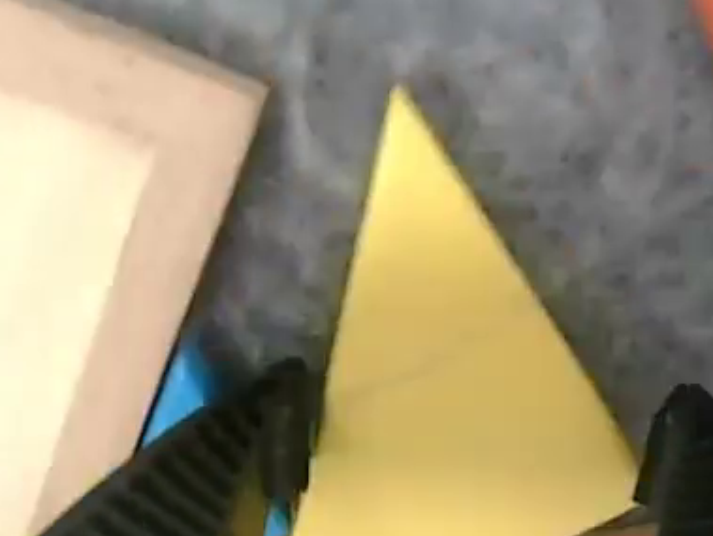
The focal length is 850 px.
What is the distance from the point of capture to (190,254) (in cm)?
10.7

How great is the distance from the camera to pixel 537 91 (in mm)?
107

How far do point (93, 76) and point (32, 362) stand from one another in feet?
0.146

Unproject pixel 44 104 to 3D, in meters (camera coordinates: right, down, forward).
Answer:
(-0.037, -0.019, 0.099)

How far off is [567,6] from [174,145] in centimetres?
5.0

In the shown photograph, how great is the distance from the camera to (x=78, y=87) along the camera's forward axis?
9.8 cm

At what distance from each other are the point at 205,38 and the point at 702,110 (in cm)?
6.3

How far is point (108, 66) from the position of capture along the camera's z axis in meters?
0.097

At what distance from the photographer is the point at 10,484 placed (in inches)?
5.06

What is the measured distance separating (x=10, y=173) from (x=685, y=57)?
0.283 ft

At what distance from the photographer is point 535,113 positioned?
0.109m

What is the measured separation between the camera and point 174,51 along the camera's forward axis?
102 millimetres

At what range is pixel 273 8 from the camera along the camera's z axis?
0.336 feet

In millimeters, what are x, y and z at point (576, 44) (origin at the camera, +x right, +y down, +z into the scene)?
(27, -27, 105)
